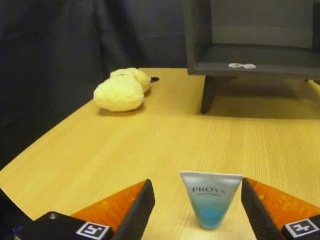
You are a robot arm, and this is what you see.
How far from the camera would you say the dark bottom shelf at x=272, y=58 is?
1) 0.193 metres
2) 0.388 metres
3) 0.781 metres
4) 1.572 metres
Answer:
2
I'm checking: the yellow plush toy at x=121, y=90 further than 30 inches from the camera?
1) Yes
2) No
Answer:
2
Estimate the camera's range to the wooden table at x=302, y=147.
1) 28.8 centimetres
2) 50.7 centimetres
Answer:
1
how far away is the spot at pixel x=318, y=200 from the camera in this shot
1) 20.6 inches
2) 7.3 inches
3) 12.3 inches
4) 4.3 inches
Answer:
2
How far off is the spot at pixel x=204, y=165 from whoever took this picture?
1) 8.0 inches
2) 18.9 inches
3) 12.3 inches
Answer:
3
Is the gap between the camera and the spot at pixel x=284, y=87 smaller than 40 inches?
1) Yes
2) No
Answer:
1
